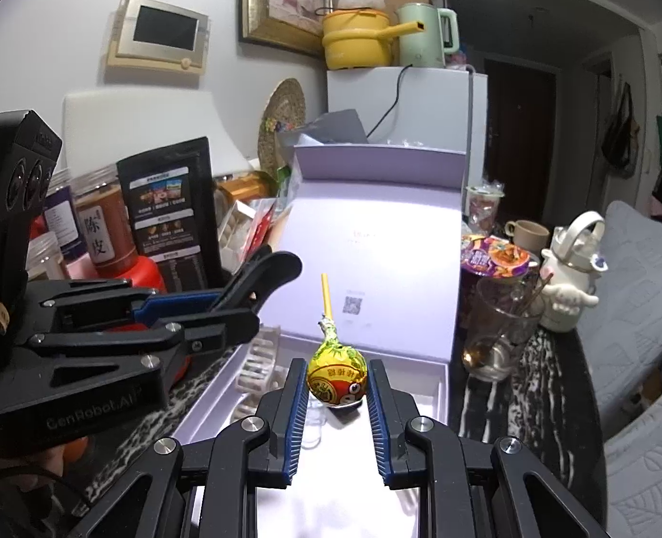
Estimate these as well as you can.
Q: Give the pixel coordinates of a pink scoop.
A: I'd need a view that shows the pink scoop, and this one doesn't.
Q: Give the pixel coordinates of the lollipop.
A: [337, 379]
Q: What's farther from the viewpoint: the spot at [466, 274] or the spot at [545, 461]?
A: The more distant is the spot at [466, 274].
